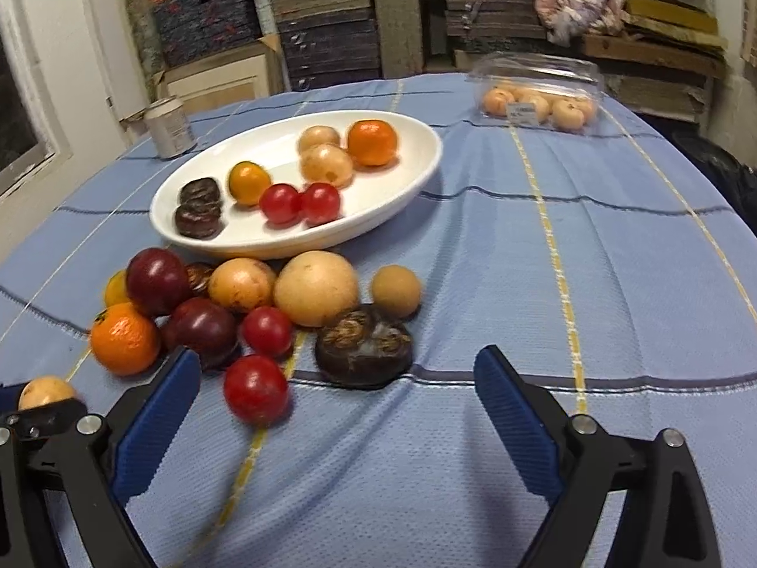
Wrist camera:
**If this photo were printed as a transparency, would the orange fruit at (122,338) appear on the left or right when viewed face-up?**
left

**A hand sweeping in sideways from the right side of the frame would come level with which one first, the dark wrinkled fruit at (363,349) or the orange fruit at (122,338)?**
the dark wrinkled fruit

